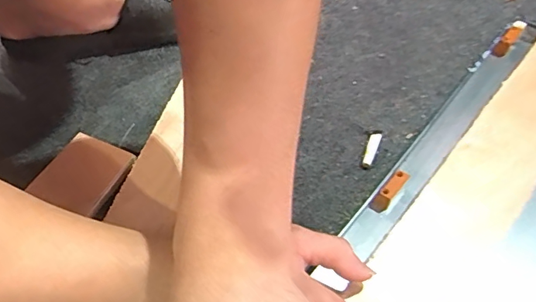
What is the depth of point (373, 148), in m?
0.417
